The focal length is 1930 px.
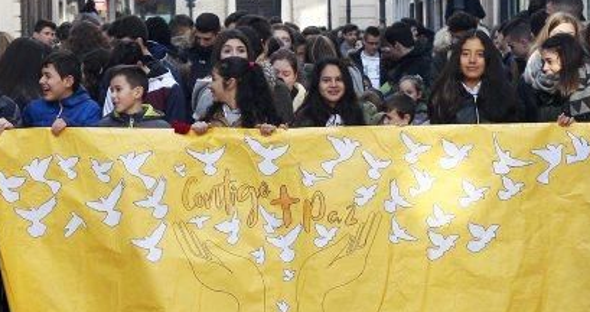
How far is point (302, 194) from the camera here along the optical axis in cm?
998

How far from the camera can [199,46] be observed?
15.2m

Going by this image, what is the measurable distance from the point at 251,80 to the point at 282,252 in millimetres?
912

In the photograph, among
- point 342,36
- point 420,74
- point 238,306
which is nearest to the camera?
point 238,306

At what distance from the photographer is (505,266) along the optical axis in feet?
33.0

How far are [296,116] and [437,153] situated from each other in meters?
0.94

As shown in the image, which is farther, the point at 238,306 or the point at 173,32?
the point at 173,32

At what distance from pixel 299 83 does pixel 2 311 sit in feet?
14.8

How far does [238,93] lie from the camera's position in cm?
1006

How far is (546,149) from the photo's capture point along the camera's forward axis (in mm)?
10040

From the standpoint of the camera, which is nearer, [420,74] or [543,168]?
[543,168]

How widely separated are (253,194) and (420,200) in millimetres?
869

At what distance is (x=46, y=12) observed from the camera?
56.9m

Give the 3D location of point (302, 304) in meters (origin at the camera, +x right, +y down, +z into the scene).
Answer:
(0.04, 0.76, 9.95)

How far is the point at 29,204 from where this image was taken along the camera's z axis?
9.99m

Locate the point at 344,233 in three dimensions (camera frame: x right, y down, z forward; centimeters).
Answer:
(25, 40, 1000)

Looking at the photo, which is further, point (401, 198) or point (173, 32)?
point (173, 32)

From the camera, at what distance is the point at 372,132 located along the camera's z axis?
10.0 metres

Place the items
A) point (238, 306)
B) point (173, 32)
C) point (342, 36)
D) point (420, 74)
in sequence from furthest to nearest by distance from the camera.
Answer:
point (342, 36)
point (173, 32)
point (420, 74)
point (238, 306)

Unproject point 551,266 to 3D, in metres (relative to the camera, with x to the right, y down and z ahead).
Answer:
(1.34, 0.58, 10.09)

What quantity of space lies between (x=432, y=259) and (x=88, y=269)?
5.85 ft

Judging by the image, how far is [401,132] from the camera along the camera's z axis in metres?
10.0

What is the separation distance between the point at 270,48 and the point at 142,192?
628 cm
